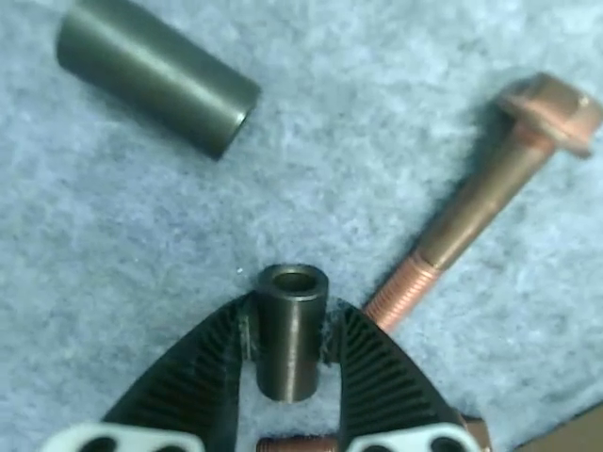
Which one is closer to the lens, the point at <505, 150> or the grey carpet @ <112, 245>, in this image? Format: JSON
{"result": "point at <505, 150>"}
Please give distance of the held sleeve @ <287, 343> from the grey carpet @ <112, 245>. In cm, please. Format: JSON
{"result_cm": 4.8}
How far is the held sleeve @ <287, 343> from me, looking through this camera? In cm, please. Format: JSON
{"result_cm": 10.3}
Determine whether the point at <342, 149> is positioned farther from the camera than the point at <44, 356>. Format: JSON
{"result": false}
